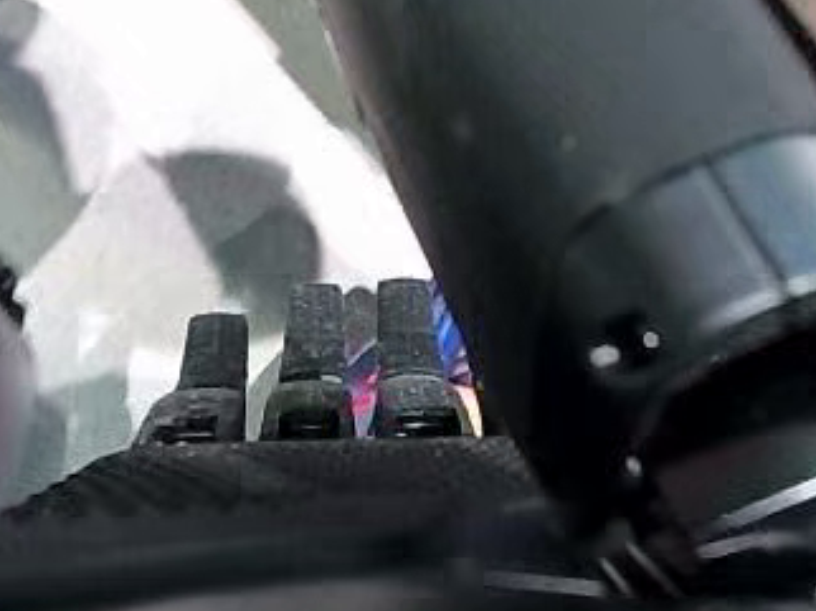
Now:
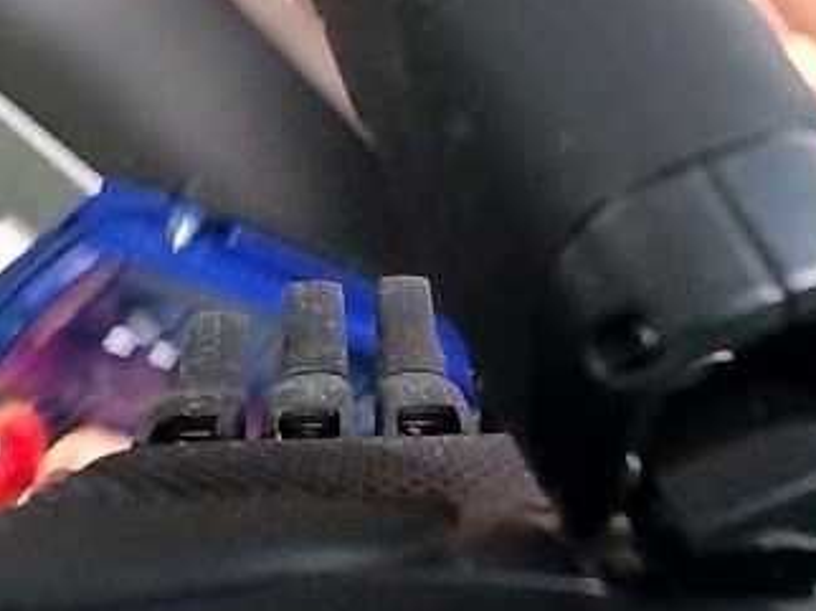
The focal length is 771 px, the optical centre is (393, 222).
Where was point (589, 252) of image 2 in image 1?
on the gripper
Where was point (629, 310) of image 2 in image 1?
on the gripper
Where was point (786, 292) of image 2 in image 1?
on the gripper
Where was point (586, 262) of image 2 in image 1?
on the gripper
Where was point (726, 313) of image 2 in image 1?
on the gripper
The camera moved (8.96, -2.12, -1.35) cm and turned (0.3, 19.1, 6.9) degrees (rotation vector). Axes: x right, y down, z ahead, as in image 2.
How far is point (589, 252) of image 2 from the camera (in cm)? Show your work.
Same point in image 1: it moves with the camera, so can't triangulate
Estimated depth: about 5.8 cm
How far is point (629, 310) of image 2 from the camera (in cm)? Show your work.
Same point in image 1: it moves with the camera, so can't triangulate
Estimated depth: about 5.6 cm
